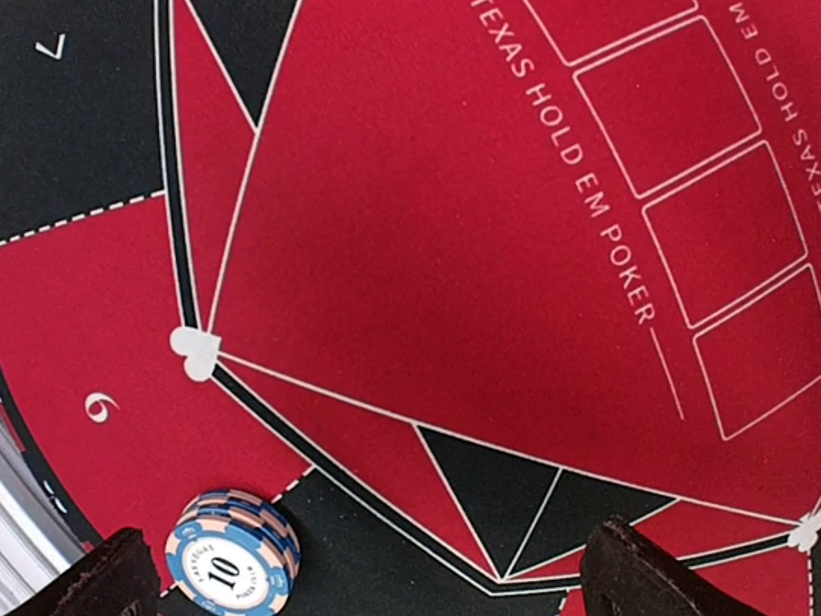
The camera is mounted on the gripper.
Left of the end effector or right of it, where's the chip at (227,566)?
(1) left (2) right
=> 1
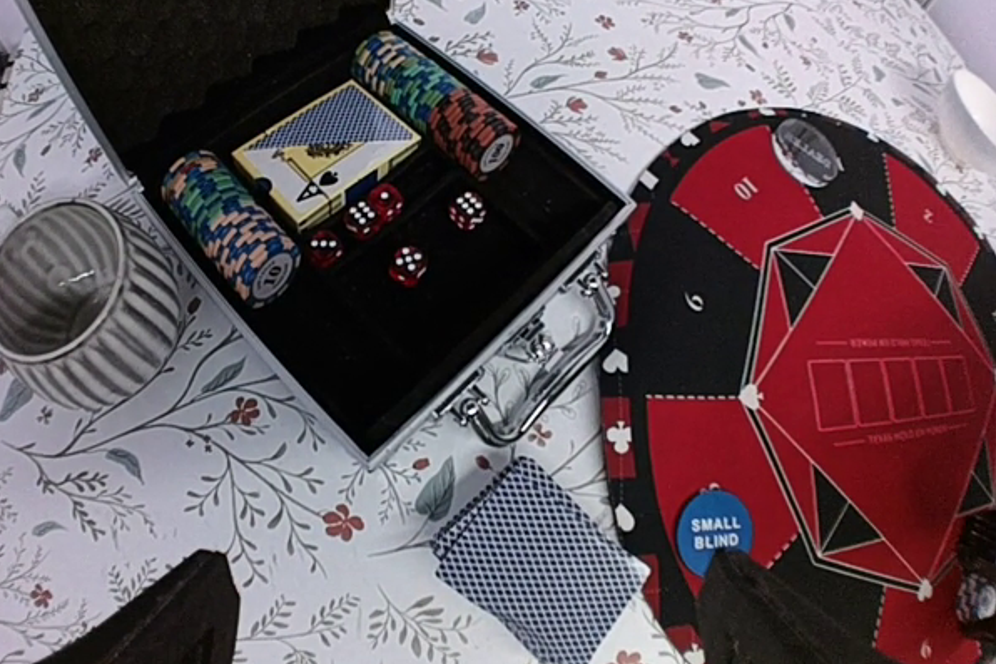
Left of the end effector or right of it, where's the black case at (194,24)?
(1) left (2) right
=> 1
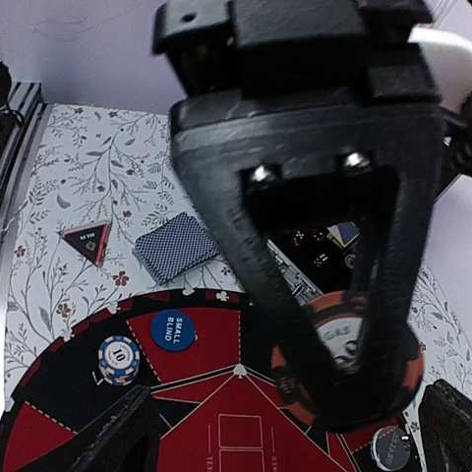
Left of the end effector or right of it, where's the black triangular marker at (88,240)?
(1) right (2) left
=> 2
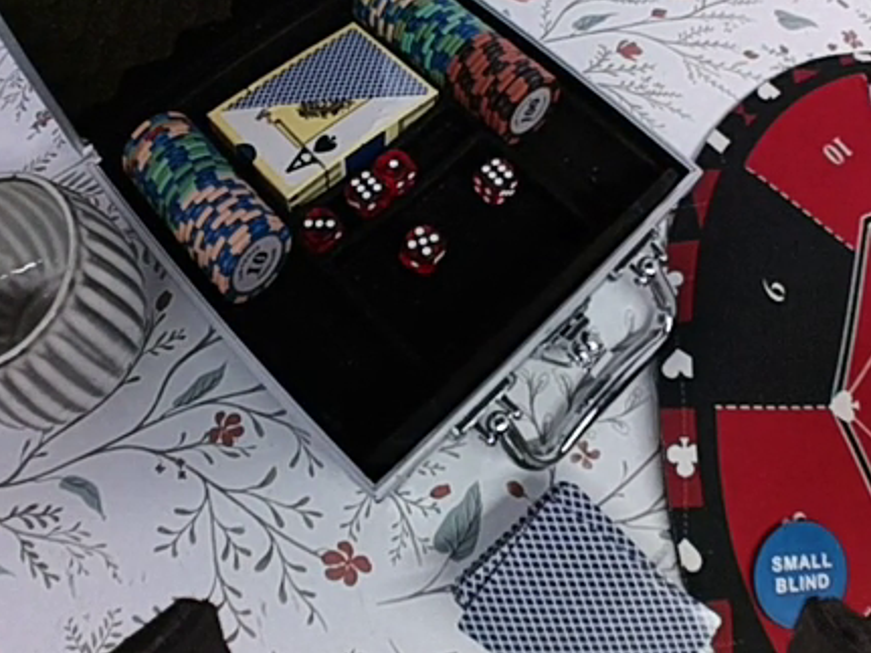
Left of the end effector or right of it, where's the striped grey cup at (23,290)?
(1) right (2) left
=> 2
